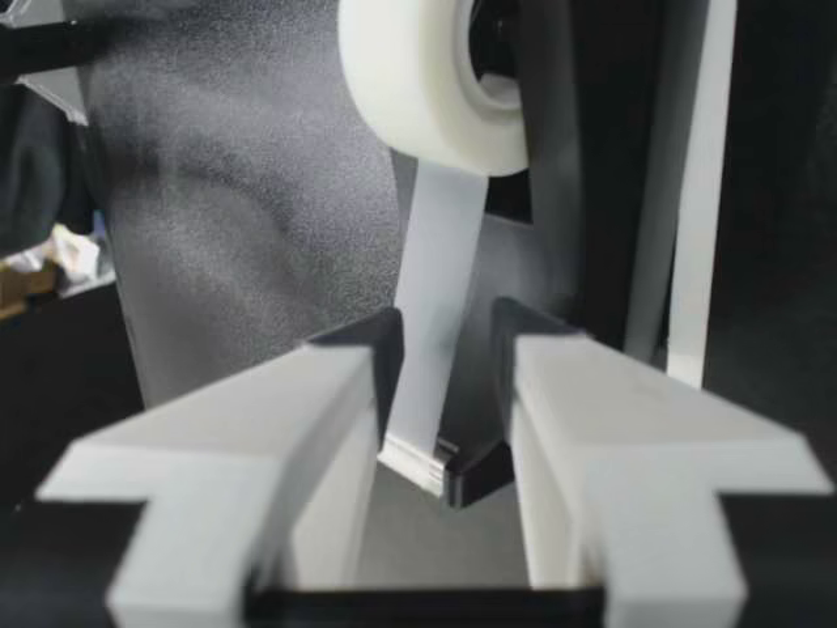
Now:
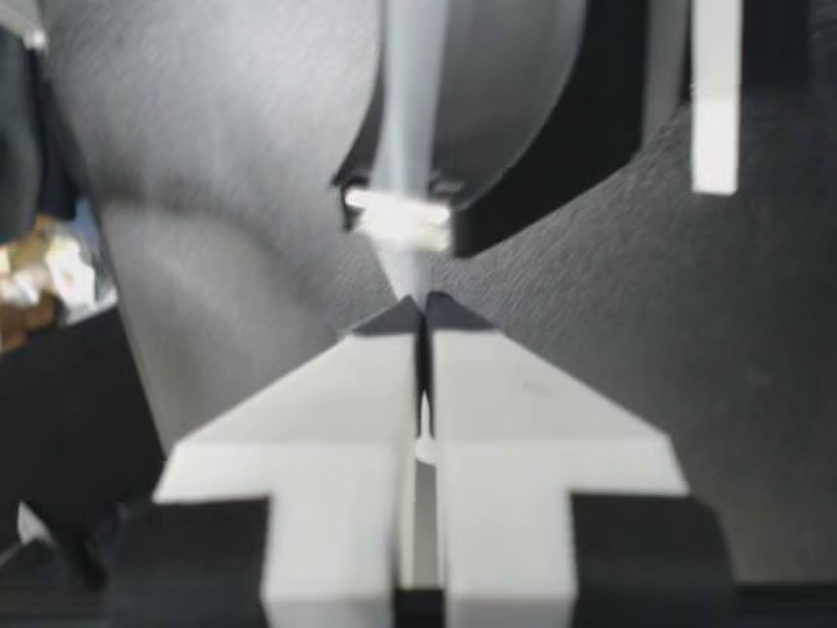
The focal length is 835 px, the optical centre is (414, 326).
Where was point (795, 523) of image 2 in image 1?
out of view
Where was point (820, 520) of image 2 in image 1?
out of view
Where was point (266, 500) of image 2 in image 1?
on the gripper
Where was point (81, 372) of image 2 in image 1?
[82, 345]
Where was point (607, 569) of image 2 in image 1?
on the gripper
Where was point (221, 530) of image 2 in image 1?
on the gripper
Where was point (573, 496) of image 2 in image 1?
on the gripper
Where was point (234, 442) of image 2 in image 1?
on the gripper
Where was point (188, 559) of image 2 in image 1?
on the gripper
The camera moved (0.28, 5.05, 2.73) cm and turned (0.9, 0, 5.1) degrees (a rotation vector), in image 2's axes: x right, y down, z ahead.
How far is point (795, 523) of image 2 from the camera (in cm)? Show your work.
In image 1: out of view, so can't triangulate
Estimated depth ≈ 19.3 cm
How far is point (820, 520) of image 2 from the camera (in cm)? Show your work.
In image 1: out of view, so can't triangulate
Estimated depth ≈ 18.8 cm
